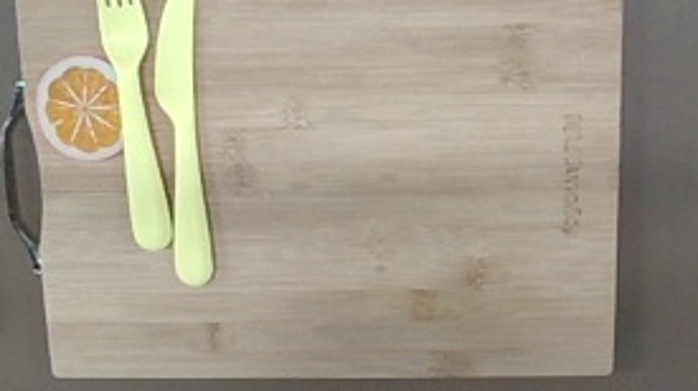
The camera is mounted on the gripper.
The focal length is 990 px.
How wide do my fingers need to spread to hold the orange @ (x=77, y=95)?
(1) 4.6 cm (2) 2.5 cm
1
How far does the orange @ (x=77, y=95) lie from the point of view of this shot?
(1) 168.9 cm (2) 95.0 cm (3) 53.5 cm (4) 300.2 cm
3
